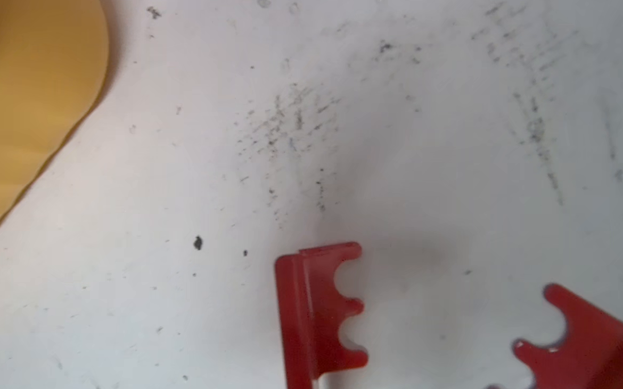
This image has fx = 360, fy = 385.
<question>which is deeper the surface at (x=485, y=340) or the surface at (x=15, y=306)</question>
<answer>surface at (x=15, y=306)</answer>
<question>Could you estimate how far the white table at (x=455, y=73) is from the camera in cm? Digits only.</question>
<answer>13.2</answer>
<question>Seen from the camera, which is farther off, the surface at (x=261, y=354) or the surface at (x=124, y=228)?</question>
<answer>surface at (x=124, y=228)</answer>
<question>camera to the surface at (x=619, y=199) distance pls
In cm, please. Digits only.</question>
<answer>11.5</answer>
